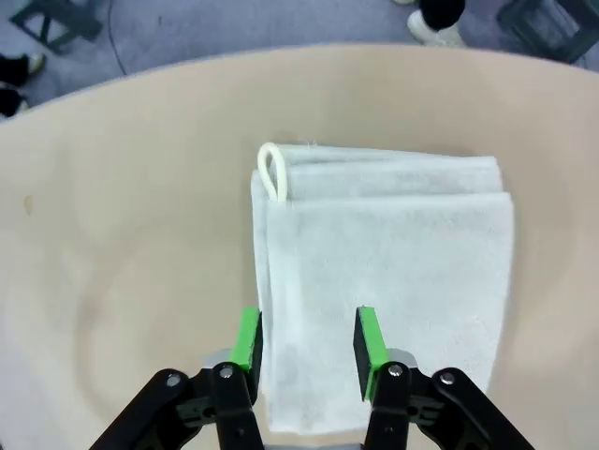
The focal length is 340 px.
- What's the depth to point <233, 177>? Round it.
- It's about 24 centimeters away.
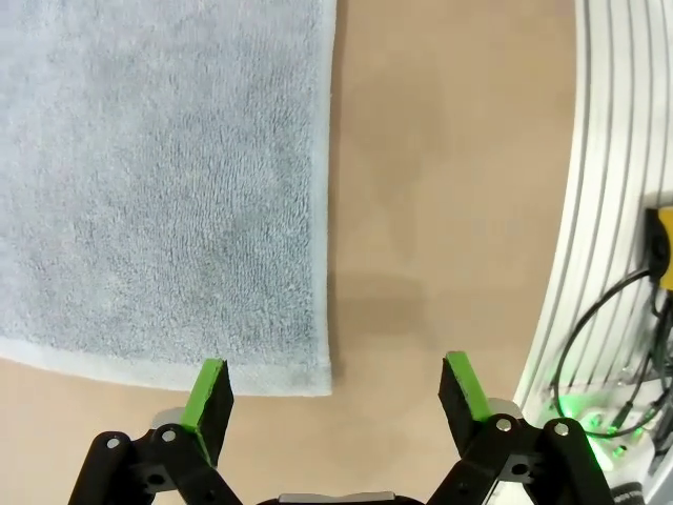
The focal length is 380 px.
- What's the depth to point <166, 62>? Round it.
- It's about 14 centimeters away.
